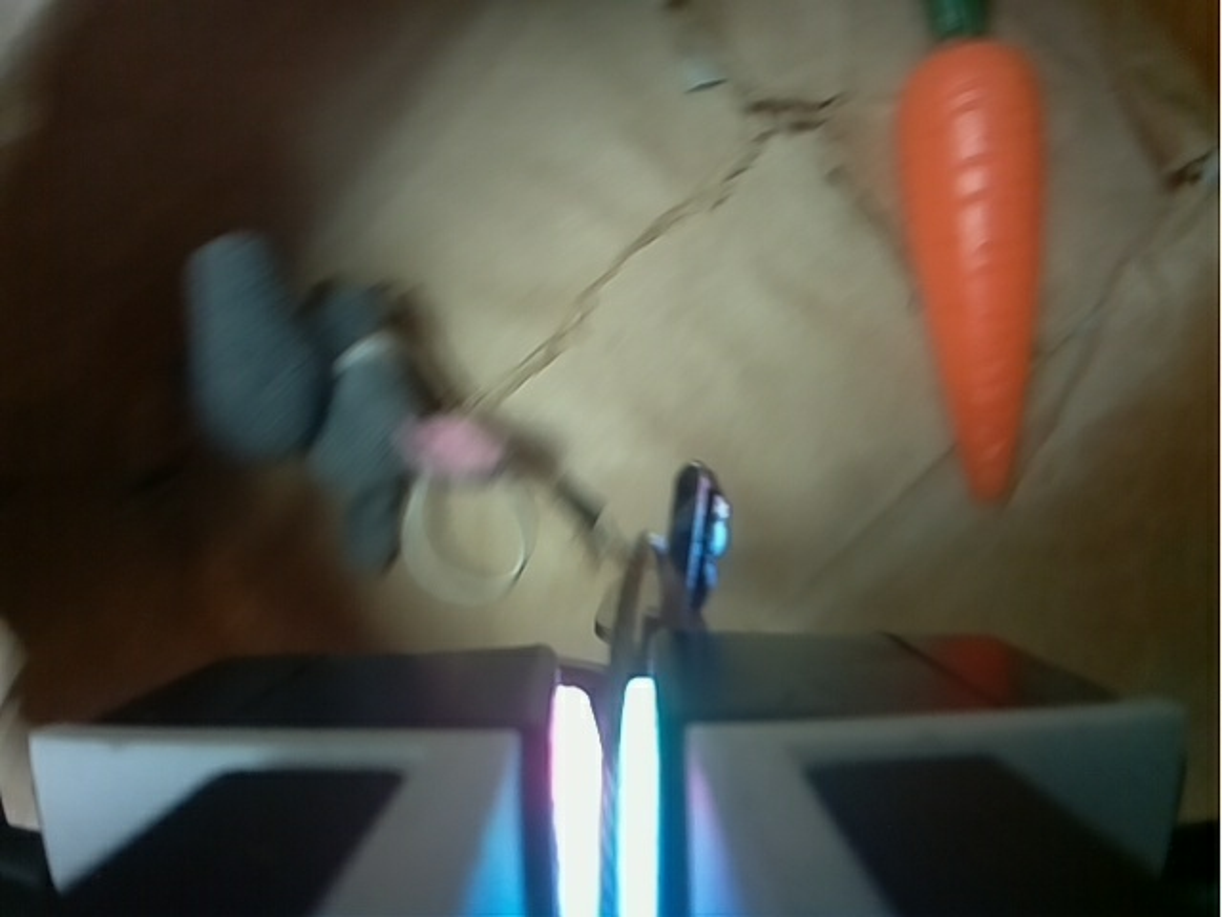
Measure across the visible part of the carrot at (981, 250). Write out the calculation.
Real size ≈ 2.7 cm
Endpoints: (905, 250), (1041, 250)
Size in pixels = 1041 - 905 = 136 px
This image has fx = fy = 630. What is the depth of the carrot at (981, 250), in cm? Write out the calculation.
Distance = focal length · real size / size in pixels = 630 · 2.7 / 136 = 12.5 cm
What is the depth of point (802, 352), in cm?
15.4
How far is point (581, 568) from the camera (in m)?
0.165
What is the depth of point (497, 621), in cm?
17.1
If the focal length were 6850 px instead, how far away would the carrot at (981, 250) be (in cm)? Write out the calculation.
Distance = focal length · real size / size in pixels = 6850 · 2.7 / 136 = 136.0 cm
